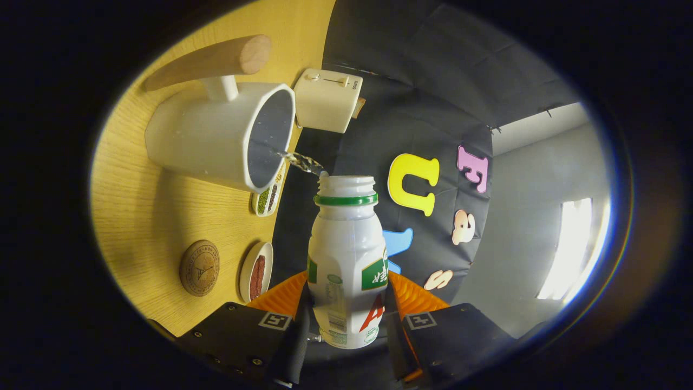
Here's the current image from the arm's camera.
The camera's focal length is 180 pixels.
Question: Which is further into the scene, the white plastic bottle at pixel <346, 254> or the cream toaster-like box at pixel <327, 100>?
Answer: cream toaster-like box

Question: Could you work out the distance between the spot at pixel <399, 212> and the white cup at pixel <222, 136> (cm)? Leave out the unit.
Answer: 88.4

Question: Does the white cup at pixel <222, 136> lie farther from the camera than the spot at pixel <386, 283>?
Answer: no

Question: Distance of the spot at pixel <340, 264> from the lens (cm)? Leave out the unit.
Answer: 9.4

